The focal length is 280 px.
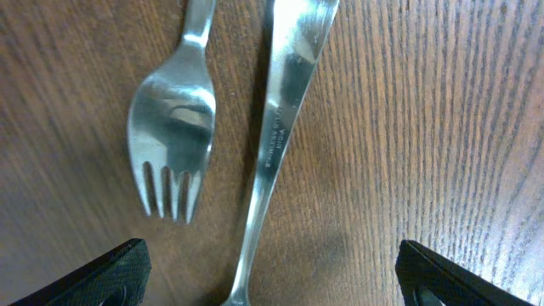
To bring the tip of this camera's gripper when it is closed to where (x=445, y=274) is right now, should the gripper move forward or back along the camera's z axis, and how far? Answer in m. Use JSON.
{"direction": "back", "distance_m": 0.026}

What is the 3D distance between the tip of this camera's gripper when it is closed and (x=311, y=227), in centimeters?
2.9

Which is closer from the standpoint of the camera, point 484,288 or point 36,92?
point 484,288

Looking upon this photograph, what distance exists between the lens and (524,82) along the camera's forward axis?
0.312 ft

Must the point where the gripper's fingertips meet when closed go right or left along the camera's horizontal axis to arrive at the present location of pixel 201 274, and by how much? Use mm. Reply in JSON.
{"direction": "left", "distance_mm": 32}

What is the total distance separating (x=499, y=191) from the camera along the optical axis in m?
0.111

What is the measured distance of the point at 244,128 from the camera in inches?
4.03

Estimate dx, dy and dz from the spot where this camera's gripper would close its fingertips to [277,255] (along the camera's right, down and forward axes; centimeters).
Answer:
(0.4, 1.1, 2.9)

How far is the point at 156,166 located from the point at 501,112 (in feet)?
0.407

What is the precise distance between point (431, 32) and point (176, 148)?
0.301 ft

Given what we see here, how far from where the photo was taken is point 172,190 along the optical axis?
10.1cm

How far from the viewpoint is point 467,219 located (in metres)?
0.115

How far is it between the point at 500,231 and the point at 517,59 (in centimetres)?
7.2

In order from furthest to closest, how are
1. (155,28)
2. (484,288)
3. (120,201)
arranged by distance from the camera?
(120,201), (155,28), (484,288)

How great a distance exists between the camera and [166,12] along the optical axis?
8.9 centimetres

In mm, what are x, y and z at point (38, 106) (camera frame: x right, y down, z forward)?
(-85, -17, 101)

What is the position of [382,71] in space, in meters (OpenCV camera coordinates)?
(0.039, -0.028, 0.095)

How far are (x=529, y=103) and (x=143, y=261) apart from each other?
0.479ft

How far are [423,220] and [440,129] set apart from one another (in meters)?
0.040

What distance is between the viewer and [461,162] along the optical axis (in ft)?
0.348

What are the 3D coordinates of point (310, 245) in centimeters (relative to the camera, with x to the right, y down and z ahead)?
(1.8, 4.1, 12.1)

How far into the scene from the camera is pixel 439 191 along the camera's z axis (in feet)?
0.364

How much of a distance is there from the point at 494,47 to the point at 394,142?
44mm

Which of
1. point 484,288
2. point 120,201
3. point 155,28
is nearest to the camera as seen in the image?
point 484,288

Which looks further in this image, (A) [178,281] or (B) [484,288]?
(A) [178,281]

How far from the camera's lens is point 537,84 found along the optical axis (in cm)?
9.5
